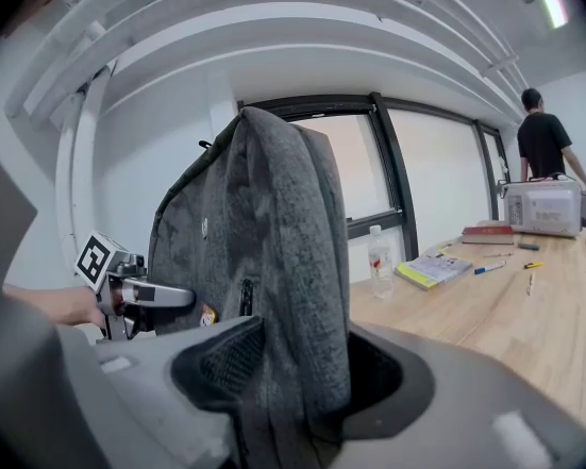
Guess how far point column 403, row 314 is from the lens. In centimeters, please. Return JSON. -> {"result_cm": 35.0}
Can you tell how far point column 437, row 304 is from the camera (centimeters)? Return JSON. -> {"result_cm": 32.4}
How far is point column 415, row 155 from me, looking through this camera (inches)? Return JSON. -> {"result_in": 39.8}
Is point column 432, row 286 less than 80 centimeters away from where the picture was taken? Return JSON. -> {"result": true}
